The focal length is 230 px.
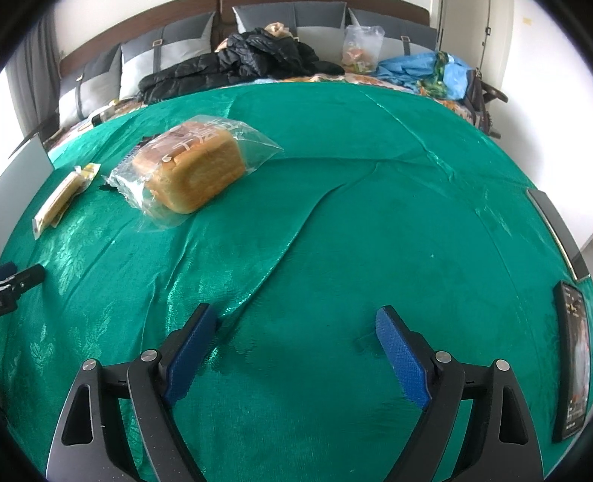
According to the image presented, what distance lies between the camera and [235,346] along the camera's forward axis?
10.6 cm

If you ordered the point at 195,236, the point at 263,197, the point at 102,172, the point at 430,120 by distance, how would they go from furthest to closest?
the point at 430,120
the point at 102,172
the point at 263,197
the point at 195,236

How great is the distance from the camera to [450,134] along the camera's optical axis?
28.7 centimetres

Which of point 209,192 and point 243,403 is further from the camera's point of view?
point 209,192

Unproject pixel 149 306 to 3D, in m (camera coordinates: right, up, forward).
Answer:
(-0.089, -0.039, 0.116)

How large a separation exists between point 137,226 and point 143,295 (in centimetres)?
6.8

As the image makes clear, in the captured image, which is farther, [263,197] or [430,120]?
[430,120]

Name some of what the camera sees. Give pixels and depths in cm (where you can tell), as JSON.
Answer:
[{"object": "phone", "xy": [571, 373]}, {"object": "wafer packet", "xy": [63, 193]}, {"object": "loaf", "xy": [191, 170], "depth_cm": 14.2}]

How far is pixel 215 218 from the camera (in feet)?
0.527

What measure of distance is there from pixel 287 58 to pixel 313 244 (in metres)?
0.852

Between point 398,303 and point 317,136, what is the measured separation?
0.195m

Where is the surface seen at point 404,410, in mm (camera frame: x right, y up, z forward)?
(54, -83, 83)

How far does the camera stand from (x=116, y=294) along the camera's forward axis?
11.9cm

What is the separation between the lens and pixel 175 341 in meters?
0.075

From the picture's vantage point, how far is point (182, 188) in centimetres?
14.4

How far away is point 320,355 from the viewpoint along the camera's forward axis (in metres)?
0.104

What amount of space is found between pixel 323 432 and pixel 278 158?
0.694ft

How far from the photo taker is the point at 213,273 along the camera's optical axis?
5.22 inches
